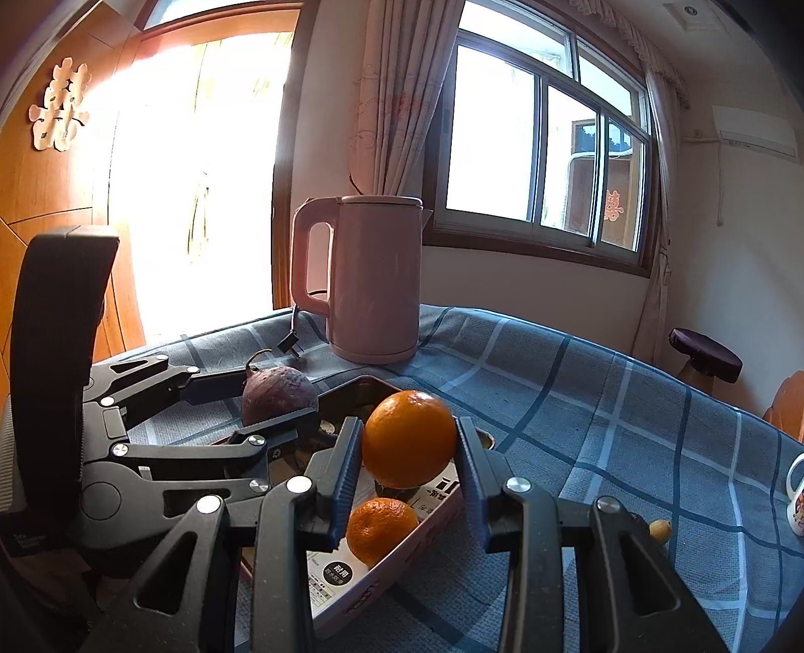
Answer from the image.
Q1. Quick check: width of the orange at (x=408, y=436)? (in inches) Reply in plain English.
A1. Just about 1.5in.

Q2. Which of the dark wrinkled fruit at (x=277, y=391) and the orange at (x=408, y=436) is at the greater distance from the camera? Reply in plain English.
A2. Probably the dark wrinkled fruit.

